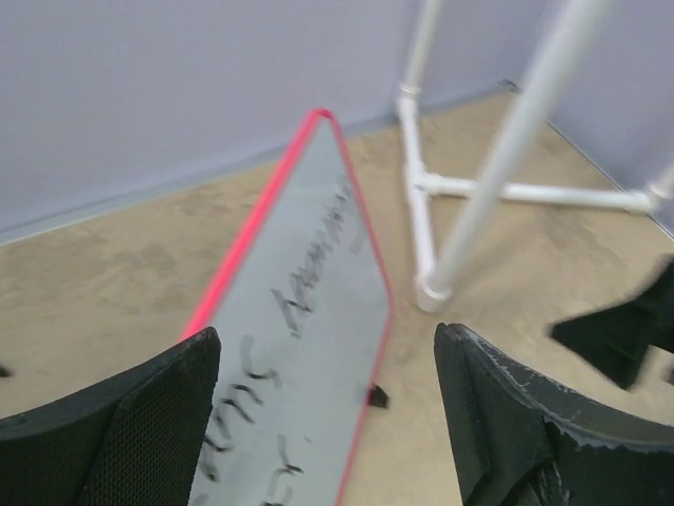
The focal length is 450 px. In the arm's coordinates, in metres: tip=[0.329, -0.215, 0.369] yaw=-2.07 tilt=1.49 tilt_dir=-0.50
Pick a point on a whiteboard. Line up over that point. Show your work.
Whiteboard: pixel (295, 306)
Where the gripper would land: (316, 486)
Gap right in the picture ≈ -0.023 m
Gap up in the picture ≈ 0.090 m
Picture right, in the arm's axes = (cos(yaw), sin(yaw)) = (cos(-2.07), sin(-2.07)) = (-0.479, -0.878)
Picture up, in the arm's axes = (-sin(yaw), cos(yaw)) = (0.878, -0.479)
Move = gap right × picture right + gap up × picture up = -0.023 × (-0.479, -0.878) + 0.090 × (0.878, -0.479) = (0.090, -0.023) m
New position = tip + move = (0.329, -0.215) + (0.090, -0.023) = (0.419, -0.238) m
Length of the move = √(0.090² + (-0.023)²) = 0.093 m
Already lined up (within 0.02 m)? 0.093 ≥ 0.02, so no
